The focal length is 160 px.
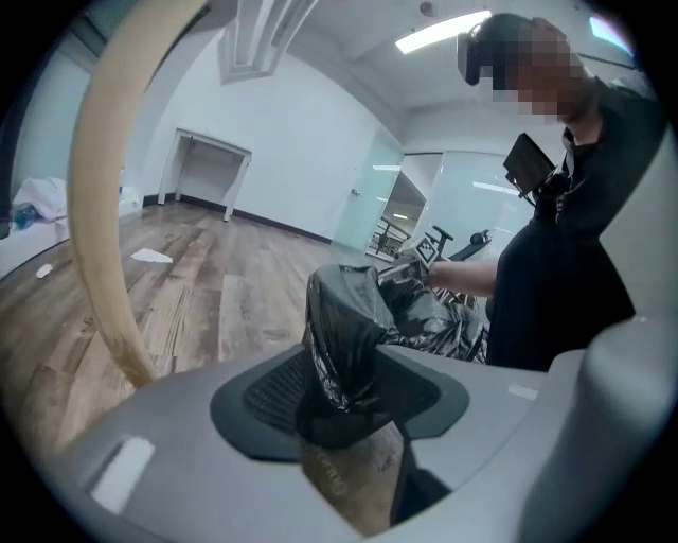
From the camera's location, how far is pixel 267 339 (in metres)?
0.39

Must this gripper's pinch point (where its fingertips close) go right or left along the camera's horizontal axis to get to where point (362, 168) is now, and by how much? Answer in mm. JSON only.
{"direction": "right", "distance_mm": 439}

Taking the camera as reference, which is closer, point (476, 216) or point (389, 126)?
point (476, 216)

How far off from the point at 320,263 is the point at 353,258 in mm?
1112

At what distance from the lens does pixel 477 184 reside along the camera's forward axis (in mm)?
1763

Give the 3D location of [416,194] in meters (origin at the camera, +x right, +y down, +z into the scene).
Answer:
(1.842, -1.702, 3.306)

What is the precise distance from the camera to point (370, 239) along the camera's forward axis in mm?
3324

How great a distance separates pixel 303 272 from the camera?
1.02 meters

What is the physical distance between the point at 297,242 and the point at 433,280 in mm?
1719

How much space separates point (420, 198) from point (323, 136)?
2546 mm

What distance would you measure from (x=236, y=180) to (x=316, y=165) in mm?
1267

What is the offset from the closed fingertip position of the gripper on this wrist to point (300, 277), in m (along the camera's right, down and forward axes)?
(-0.226, 0.003, 0.802)

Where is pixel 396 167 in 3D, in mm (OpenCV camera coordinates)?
(1230, -2100, 2896)

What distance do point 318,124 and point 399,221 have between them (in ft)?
8.56

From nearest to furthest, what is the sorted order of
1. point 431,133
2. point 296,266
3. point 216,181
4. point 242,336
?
point 242,336 → point 296,266 → point 216,181 → point 431,133

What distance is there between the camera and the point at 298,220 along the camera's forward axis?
7.894 ft

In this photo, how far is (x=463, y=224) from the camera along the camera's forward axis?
6.352 ft

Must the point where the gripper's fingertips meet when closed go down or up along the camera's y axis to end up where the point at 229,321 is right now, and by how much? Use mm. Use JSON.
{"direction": "down", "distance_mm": 98}

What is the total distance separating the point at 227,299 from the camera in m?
0.46

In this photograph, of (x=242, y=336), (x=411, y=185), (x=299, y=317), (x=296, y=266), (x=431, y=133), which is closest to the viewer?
(x=242, y=336)

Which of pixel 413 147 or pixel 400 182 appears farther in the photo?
pixel 400 182

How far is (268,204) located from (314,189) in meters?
0.73

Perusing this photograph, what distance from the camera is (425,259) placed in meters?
0.36

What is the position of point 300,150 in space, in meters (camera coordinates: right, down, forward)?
(-0.534, -1.682, 1.949)

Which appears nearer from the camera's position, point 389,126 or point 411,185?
point 389,126

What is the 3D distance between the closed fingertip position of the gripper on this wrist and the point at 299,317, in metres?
0.48

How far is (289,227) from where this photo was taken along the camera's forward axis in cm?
237.6
